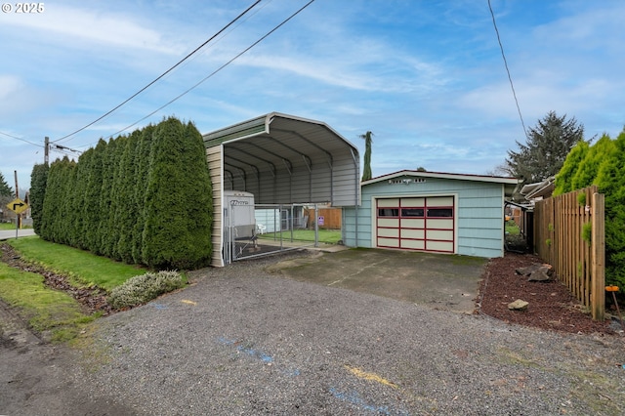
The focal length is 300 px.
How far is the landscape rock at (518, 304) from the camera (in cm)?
453.9
